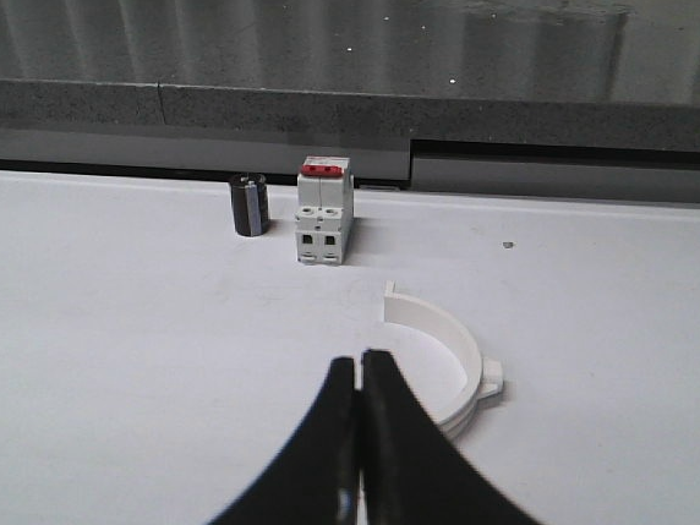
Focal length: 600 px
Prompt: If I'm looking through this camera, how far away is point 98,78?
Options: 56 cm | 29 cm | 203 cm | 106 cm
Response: 56 cm

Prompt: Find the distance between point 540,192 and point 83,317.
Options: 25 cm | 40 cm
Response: 40 cm

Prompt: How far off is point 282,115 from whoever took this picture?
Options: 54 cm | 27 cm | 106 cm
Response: 54 cm

